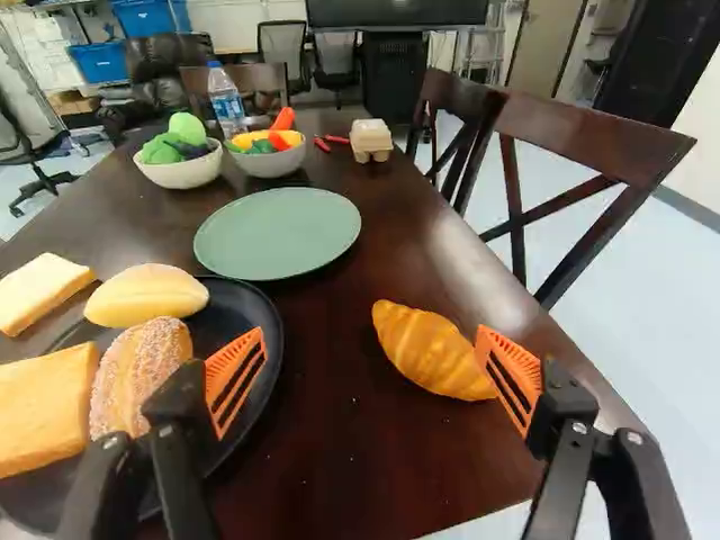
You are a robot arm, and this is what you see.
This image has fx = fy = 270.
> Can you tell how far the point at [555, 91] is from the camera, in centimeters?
408.7 cm
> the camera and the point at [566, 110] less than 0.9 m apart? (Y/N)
Y
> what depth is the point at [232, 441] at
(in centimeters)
21.3 cm
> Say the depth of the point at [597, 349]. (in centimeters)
105.8 cm
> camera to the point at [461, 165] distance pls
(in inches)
27.6 in
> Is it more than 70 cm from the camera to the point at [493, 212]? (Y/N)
Y
